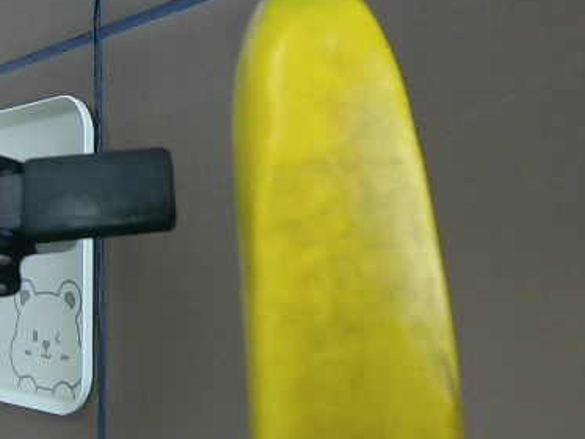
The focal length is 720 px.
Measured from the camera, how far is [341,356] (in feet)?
0.342

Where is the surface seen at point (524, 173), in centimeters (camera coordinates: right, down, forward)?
(12.0, -2.4, 37.6)

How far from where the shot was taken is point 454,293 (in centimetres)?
39.8

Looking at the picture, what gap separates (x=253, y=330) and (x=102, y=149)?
1.708 feet

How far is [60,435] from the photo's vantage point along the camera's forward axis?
2.019 feet

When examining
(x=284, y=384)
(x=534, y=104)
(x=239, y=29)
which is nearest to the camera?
(x=284, y=384)

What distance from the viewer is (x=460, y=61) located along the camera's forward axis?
1.315ft

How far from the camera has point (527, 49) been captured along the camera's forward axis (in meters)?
0.378

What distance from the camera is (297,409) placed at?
10.3 centimetres

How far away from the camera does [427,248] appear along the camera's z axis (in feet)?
0.358

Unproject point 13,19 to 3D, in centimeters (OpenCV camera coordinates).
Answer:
(-26.4, -18.9, 68.6)

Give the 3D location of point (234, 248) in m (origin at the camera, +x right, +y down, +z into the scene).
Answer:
(-0.040, 0.020, 0.501)

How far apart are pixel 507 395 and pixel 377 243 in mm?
301

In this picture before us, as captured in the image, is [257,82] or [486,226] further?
[486,226]

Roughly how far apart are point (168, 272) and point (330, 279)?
17.58 inches

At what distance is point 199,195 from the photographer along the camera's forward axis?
524 millimetres

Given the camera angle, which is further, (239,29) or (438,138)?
(239,29)

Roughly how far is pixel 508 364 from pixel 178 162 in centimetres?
28.1

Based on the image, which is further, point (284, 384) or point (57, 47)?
point (57, 47)

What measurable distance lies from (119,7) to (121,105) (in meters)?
0.081

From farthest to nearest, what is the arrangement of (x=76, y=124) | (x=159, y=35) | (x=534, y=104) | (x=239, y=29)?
(x=76, y=124), (x=159, y=35), (x=239, y=29), (x=534, y=104)

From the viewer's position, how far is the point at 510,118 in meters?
0.382

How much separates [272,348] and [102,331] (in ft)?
1.673
